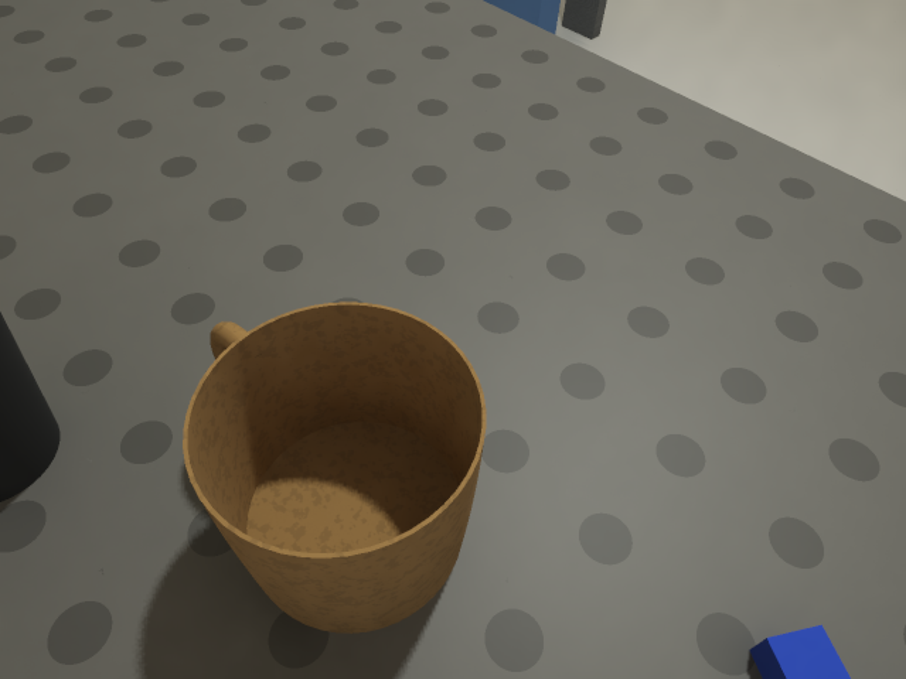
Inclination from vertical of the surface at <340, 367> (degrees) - 2 deg
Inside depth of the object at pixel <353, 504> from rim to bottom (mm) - 79 mm
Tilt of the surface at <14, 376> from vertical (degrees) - 7 deg
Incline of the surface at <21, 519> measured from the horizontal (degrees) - 0 deg
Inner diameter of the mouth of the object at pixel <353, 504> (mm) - 96 mm
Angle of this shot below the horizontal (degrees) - 51 deg
